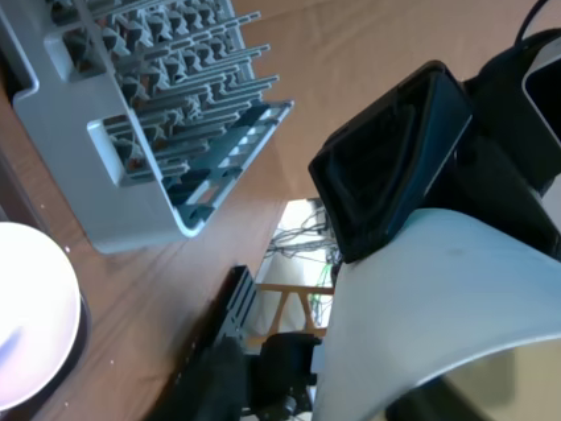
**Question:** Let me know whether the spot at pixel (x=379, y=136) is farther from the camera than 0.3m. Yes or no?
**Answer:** no

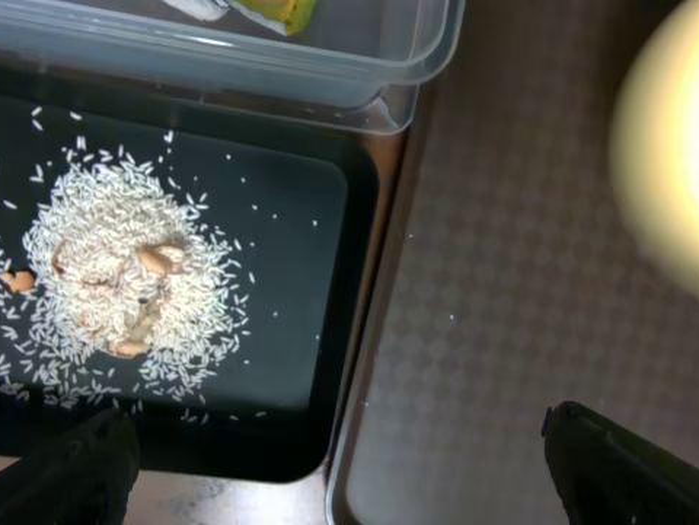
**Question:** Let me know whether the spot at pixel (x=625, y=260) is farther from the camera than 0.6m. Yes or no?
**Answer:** no

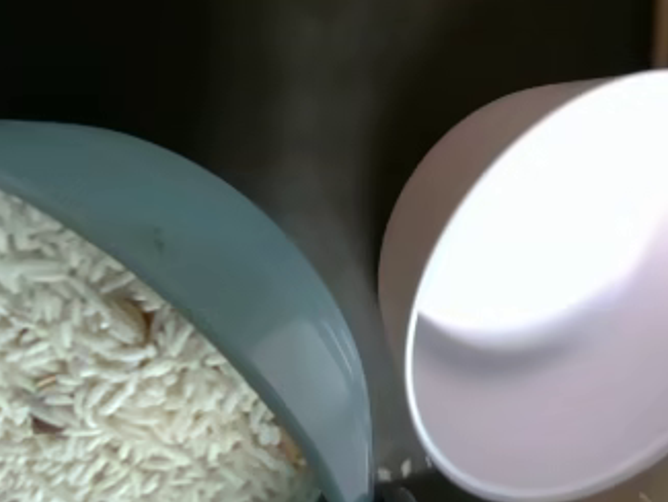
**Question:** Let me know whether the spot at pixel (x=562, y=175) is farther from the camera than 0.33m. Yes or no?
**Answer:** no

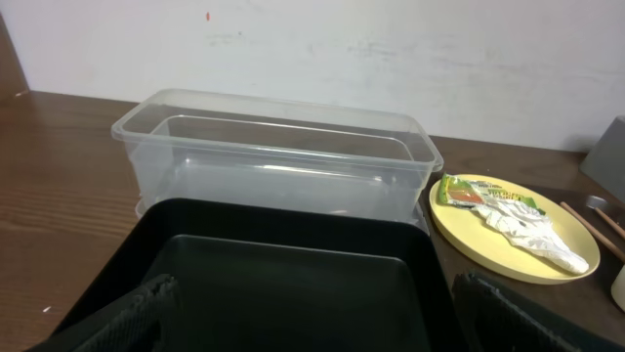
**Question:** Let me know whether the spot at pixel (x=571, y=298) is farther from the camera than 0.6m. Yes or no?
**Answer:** no

